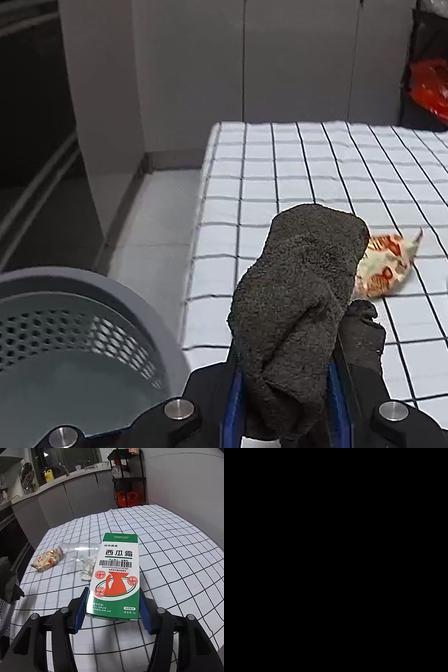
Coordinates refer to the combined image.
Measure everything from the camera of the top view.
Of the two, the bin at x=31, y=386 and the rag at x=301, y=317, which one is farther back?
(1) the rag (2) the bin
2

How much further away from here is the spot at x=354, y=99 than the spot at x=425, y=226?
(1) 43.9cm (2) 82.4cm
2

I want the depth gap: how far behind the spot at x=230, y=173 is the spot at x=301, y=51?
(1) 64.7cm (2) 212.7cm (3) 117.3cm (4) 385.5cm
1

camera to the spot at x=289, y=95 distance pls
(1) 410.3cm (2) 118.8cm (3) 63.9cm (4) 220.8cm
2

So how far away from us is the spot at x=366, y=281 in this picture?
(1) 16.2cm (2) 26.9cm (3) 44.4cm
2

